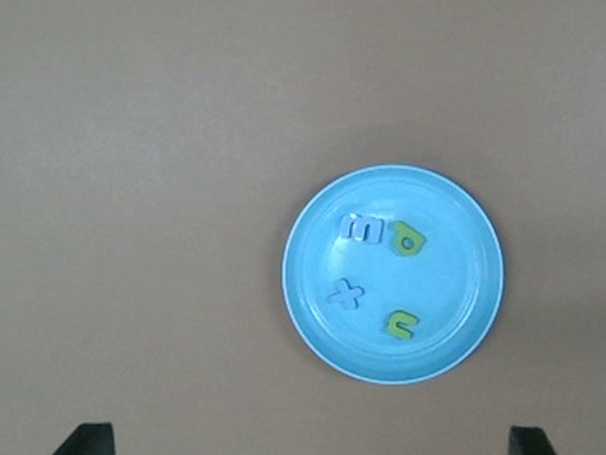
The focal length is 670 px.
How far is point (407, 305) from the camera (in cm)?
62.4
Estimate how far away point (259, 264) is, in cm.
63.2
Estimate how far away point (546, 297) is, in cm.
62.8
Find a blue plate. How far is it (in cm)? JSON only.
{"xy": [314, 309], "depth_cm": 62.2}
